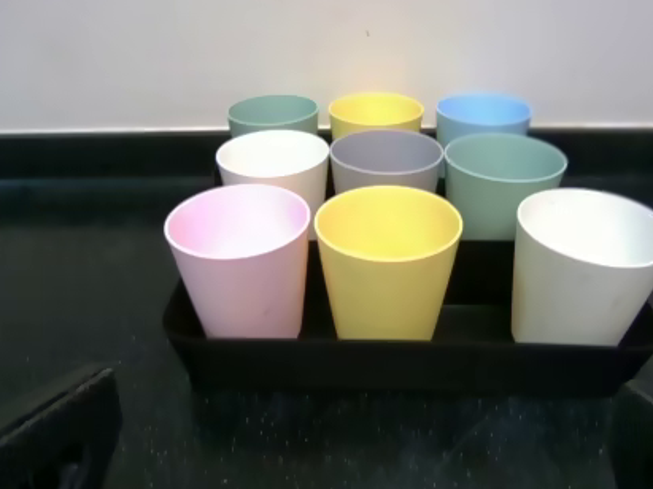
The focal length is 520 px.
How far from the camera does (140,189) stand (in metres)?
0.49

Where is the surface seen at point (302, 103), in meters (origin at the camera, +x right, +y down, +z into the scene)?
(-0.020, -0.120, 0.440)

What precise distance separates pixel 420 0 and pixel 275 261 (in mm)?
286

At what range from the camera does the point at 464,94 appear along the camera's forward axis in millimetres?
433

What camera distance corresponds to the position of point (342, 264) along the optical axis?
0.25 metres

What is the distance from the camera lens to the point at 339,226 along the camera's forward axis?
0.29 m

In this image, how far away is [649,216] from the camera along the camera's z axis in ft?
0.84

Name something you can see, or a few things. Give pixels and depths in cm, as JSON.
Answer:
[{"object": "black tray", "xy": [413, 367], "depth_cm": 26.8}, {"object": "yellow cup", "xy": [386, 262], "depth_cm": 23.7}]

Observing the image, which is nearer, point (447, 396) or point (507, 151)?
point (447, 396)

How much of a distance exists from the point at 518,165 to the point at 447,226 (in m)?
0.12

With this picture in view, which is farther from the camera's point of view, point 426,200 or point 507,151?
point 507,151

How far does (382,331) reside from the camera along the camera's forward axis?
10.50 inches

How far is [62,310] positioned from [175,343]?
5.29 inches

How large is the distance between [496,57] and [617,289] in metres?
0.28

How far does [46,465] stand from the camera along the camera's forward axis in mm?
76

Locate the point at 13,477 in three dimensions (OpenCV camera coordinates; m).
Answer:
(-0.042, 0.031, 0.069)

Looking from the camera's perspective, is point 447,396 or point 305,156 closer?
point 447,396

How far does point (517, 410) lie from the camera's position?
0.27 meters
